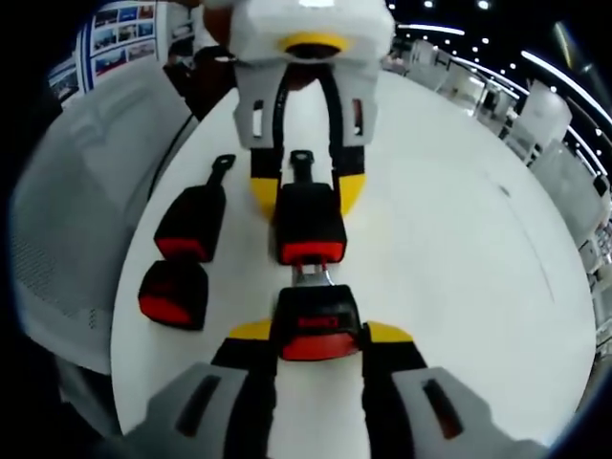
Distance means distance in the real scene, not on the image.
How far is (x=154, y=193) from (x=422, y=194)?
1.105ft

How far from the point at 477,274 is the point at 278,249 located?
20.4 cm

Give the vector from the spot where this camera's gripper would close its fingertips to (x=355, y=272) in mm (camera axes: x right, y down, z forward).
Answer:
(30, -32, 32)

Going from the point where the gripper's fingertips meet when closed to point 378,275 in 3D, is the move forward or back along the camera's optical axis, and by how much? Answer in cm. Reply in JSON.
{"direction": "forward", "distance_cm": 3.1}

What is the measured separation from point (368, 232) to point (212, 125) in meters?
0.334

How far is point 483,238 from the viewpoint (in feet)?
0.626

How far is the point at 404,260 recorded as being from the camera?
16.6 centimetres

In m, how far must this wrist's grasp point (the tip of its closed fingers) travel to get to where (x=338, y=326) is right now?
0.026

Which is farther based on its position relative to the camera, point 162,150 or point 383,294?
point 162,150

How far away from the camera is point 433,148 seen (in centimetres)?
31.1

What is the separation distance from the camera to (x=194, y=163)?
0.232m

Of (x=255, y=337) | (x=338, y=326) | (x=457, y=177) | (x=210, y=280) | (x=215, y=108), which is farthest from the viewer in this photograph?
(x=215, y=108)

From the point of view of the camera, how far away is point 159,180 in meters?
0.219

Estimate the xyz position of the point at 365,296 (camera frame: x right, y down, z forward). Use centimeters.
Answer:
(4.1, 4.7, 14.5)

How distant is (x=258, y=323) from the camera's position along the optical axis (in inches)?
3.84

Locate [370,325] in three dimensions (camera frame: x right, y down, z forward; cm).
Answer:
(3.2, 5.0, 10.0)

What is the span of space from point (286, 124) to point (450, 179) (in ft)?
0.927

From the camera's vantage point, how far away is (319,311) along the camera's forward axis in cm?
11.1

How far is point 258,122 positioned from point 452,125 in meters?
0.580

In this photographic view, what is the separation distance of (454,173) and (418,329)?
275 mm

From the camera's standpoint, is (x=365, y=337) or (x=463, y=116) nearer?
(x=365, y=337)

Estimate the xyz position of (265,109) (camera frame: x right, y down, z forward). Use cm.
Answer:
(-2.9, -7.9, 10.7)

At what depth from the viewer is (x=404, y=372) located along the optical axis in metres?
0.055

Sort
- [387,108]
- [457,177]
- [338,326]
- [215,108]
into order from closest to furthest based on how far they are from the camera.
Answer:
1. [338,326]
2. [457,177]
3. [215,108]
4. [387,108]

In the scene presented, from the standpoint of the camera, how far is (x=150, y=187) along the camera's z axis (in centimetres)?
20.9

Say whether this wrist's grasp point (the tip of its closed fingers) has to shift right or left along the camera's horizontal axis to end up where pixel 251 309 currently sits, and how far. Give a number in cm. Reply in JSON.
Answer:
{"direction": "left", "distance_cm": 4.8}

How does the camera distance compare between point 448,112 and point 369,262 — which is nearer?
point 369,262
